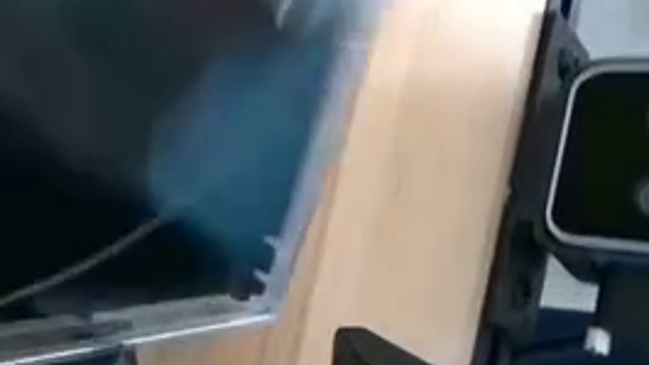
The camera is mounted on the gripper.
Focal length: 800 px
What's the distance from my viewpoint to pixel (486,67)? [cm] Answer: approx. 21.2cm
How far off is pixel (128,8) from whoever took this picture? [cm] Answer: approx. 11.2cm
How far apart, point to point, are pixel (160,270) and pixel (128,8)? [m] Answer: approx. 0.040m
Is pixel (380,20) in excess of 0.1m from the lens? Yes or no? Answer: yes
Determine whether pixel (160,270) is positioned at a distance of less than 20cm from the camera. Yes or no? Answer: yes
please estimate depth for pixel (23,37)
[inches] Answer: approx. 3.8in
